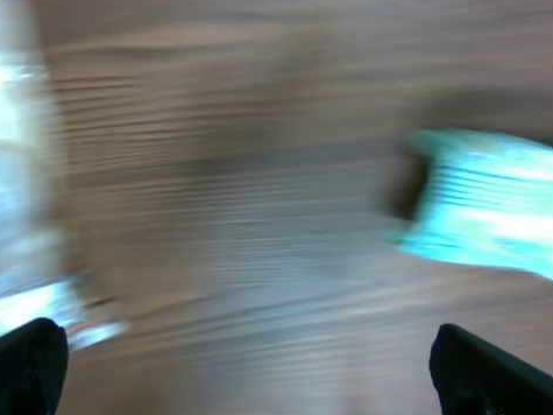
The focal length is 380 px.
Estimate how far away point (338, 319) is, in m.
0.26
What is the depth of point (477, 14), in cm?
17.5
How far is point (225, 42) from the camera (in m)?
0.20
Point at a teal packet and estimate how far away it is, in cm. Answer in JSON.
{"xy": [517, 210], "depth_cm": 19.0}
